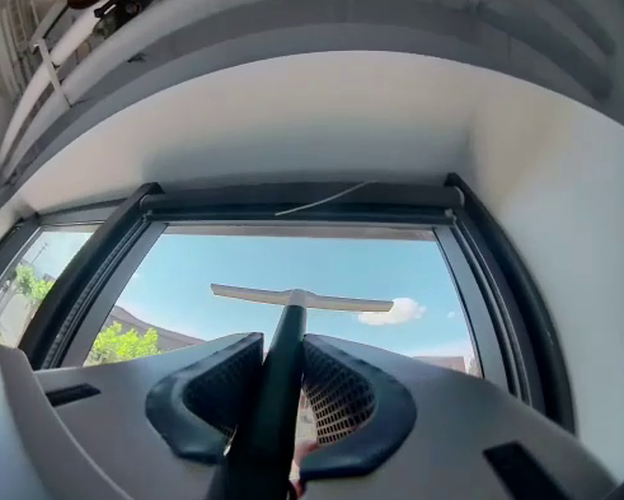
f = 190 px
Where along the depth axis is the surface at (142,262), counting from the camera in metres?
Depth: 0.403 meters.
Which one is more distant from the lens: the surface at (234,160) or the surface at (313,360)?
The surface at (234,160) is further away.
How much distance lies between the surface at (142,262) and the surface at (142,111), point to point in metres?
About 0.417 meters, straight-line.
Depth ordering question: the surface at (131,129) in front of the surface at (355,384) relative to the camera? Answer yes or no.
No
